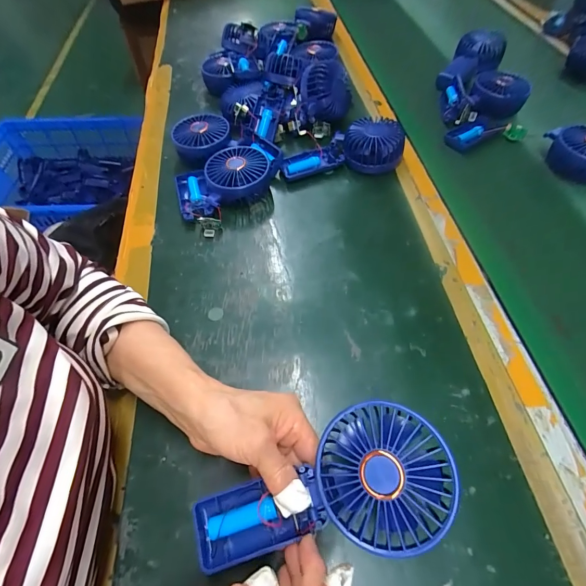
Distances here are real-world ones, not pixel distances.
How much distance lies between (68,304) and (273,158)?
323mm

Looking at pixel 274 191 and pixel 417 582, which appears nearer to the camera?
pixel 417 582

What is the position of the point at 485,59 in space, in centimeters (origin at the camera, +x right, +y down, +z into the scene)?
(37.0, -45.0, 65.0)

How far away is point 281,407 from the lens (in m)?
0.248

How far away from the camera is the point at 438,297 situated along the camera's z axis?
14.81 inches

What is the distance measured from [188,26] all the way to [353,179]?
0.741 metres

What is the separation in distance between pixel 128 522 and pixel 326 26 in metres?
0.898

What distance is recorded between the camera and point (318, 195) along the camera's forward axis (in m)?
0.477

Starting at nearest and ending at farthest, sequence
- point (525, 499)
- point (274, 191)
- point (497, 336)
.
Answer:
point (525, 499) < point (497, 336) < point (274, 191)

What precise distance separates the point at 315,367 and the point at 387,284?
5.13 inches

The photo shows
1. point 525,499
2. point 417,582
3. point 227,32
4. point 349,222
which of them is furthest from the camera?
point 227,32

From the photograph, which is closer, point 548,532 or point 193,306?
point 548,532

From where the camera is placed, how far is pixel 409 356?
1.125ft

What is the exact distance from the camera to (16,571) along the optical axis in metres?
0.166

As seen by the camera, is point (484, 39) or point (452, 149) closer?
point (452, 149)

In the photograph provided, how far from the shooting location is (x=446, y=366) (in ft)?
1.099

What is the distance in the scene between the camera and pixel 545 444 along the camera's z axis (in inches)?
11.67

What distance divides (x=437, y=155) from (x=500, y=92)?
147 millimetres

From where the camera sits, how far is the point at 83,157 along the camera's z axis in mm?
1318

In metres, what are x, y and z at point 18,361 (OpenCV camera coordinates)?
(-0.161, 0.041, 0.195)

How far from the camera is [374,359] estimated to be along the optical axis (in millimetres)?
342

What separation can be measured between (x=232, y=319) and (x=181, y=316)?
59 mm

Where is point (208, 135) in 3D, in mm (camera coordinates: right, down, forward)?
(-126, -235, 494)
